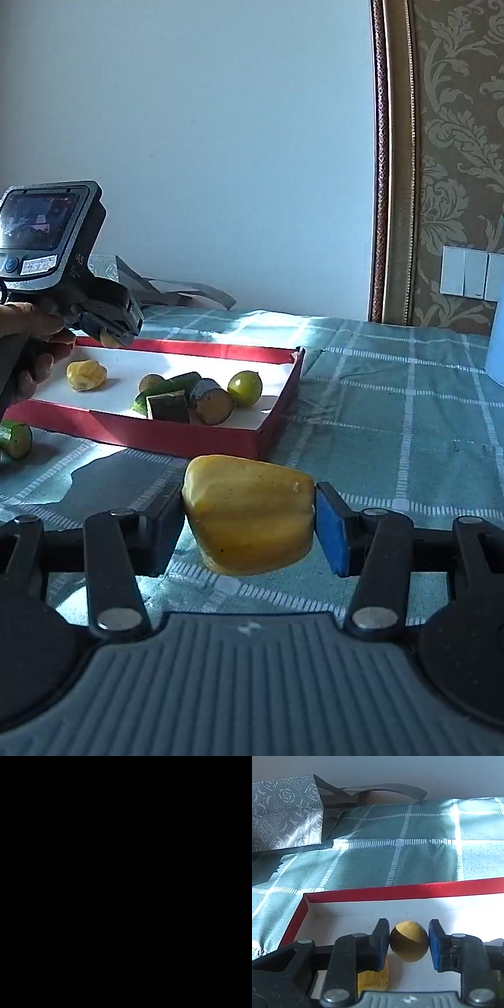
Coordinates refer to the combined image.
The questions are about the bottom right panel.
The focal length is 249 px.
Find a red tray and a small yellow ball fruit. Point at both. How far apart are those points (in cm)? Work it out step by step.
Red tray: at (445, 887), depth: about 24.4 cm
Small yellow ball fruit: at (408, 941), depth: about 12.4 cm
Difference across the image: about 4.0 cm
Depth difference = 24.4 - 12.4 = 12.0 cm
Total distance = sqrt(difference across the image^2 + depth difference^2) = sqrt(4.0^2 + 12.0^2) = 12.6 cm
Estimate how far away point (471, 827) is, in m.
0.39
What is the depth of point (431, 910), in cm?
24.4
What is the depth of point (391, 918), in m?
0.24
